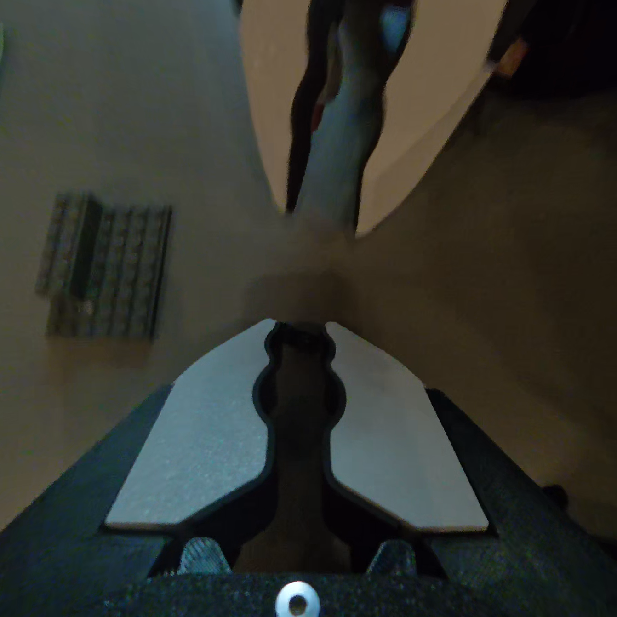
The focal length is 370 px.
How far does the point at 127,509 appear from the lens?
0.197 feet

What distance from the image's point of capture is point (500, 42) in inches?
4.06

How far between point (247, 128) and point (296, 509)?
17.3cm

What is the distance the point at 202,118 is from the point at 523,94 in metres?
0.148

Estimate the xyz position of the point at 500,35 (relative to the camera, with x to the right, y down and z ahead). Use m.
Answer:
(0.048, -0.066, 0.103)

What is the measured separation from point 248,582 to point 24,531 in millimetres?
39

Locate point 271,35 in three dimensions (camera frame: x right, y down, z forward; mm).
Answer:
(-11, -78, 120)

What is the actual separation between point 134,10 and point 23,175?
0.109 metres

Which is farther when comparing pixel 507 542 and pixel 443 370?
pixel 443 370

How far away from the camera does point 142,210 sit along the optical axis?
17.5 centimetres

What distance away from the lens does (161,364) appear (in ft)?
0.508

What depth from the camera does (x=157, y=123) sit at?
7.72 inches

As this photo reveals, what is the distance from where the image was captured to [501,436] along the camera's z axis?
134 mm

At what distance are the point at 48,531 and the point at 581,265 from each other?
18.8 cm

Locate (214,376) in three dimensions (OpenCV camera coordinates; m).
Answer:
(-0.025, 0.019, 0.096)

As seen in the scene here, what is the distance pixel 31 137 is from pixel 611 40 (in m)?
0.266

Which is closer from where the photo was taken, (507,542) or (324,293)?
(507,542)

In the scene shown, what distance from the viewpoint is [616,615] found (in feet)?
0.156

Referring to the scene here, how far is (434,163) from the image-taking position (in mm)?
175

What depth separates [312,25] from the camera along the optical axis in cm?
11.9
